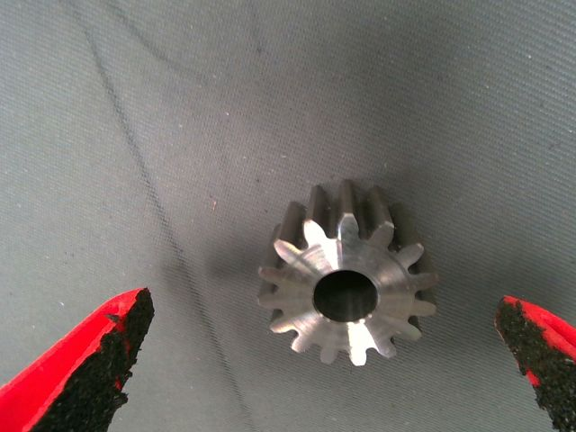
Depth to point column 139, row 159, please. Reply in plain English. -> Estimated at 102mm.
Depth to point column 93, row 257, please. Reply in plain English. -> Estimated at 118mm.
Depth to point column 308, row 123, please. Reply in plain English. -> Estimated at 93mm.
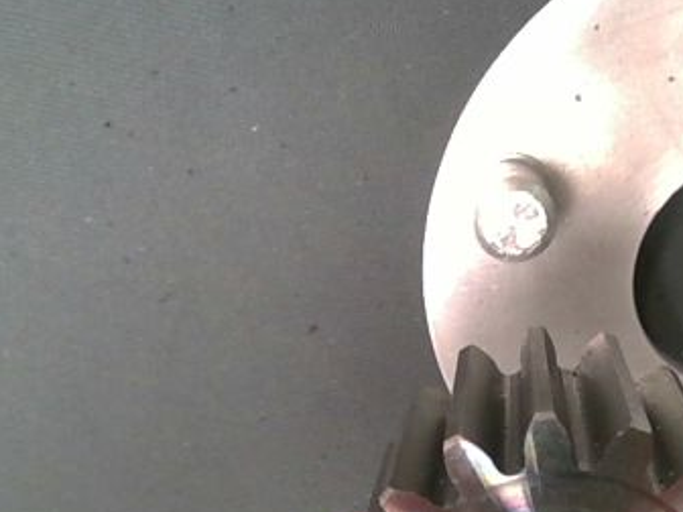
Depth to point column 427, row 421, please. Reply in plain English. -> Estimated at 86mm.
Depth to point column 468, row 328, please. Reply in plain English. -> Estimated at 174mm.
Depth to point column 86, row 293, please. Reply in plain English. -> Estimated at 193mm.
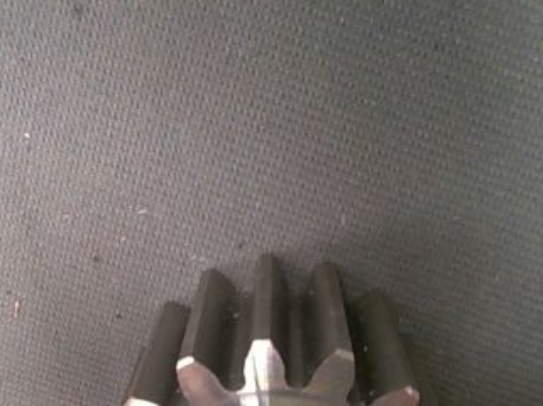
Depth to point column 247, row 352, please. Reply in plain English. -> Estimated at 71mm.
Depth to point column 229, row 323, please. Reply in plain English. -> Estimated at 84mm.
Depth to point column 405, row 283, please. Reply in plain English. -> Estimated at 97mm.
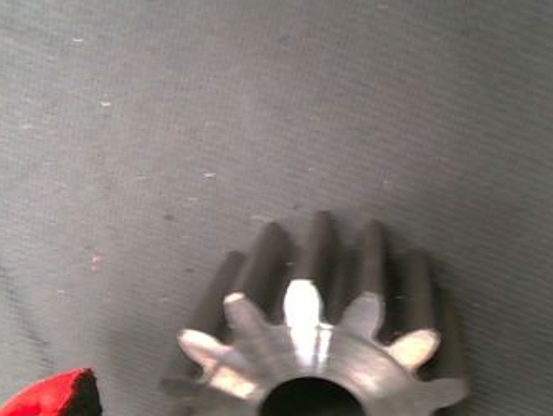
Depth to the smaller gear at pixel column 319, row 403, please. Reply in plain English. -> Estimated at 87mm.
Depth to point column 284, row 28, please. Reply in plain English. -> Estimated at 94mm.
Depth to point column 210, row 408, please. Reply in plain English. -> Estimated at 81mm.
